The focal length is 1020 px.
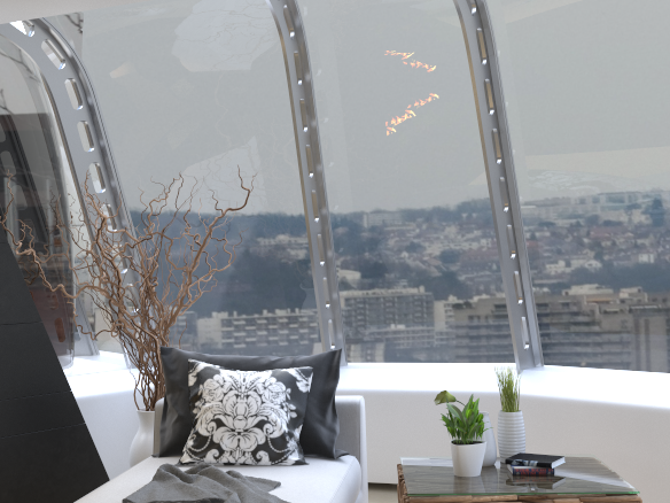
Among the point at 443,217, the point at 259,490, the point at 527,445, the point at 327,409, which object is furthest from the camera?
the point at 443,217

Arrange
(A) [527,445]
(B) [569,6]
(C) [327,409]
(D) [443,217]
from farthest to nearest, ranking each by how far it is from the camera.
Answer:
(D) [443,217], (A) [527,445], (B) [569,6], (C) [327,409]

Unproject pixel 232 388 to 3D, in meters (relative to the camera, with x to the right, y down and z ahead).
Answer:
(-0.51, 0.68, 5.05)

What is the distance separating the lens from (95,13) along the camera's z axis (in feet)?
21.4

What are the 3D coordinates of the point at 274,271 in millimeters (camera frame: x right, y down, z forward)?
(-414, 137, 6959)

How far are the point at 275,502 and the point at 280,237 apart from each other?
303 cm

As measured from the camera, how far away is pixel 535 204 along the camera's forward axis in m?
6.25

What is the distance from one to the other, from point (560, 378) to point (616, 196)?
43.9 inches

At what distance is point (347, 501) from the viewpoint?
4686 mm

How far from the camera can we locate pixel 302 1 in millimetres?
6227

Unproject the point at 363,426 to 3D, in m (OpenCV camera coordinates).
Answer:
(0.15, 0.95, 5.54)

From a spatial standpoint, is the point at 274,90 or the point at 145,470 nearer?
the point at 145,470

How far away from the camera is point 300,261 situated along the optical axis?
6.88 meters

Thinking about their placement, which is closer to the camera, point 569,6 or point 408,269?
point 569,6

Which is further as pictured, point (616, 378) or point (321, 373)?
point (616, 378)

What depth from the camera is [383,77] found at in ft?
20.9

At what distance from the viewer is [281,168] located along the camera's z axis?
673cm

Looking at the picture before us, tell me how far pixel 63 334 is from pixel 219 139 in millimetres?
1686

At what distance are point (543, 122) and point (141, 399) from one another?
316 centimetres

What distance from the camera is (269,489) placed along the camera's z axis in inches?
171

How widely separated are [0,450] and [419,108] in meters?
3.20

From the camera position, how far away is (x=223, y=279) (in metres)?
7.09

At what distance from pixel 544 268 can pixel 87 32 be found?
3.32 meters
